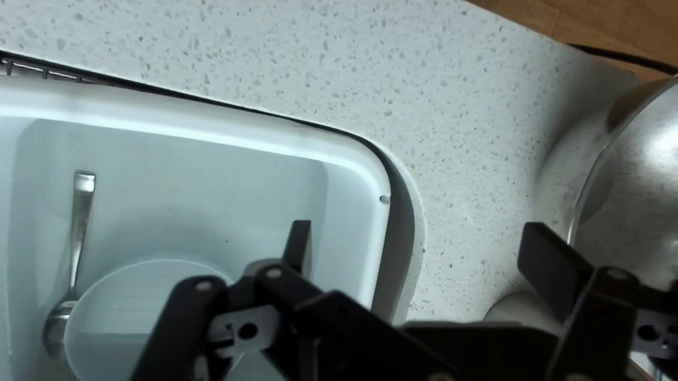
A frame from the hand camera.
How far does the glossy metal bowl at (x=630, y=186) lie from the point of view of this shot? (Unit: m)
0.330 meters.

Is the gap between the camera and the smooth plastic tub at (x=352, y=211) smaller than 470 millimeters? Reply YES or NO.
YES.

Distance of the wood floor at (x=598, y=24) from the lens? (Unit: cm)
171.6 centimeters.

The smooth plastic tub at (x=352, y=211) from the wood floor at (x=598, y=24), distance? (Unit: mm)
1935 millimeters.

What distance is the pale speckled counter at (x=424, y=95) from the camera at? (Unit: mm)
257 millimeters.

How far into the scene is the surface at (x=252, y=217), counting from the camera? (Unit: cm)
43.6 centimeters.

